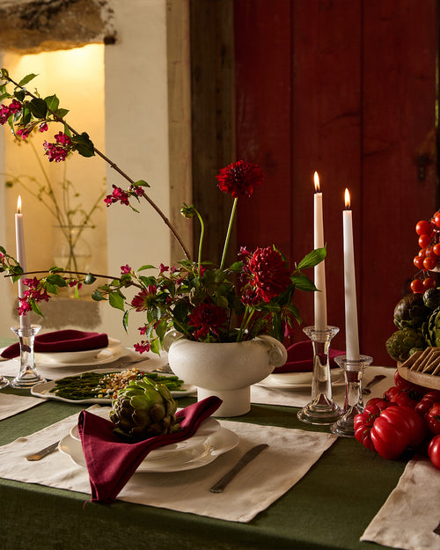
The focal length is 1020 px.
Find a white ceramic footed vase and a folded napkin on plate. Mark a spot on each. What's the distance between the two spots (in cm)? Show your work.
White ceramic footed vase: pixel (224, 367), depth ≈ 169.3 cm
Folded napkin on plate: pixel (124, 454), depth ≈ 145.9 cm
Offset in the image plane ≈ 17.8 cm
Depth offset = 169.3 − 145.9 = 23.4 cm
Straight-line distance = √(offset in the image plane² + depth offset²) = √(17.8² + 23.4²) = 29.4 cm
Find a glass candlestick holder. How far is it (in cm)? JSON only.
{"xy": [320, 380], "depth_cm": 173.0}
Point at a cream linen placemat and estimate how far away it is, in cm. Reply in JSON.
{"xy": [305, 392], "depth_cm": 192.9}
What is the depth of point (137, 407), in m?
1.547
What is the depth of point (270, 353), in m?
1.728
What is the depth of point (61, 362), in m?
2.154
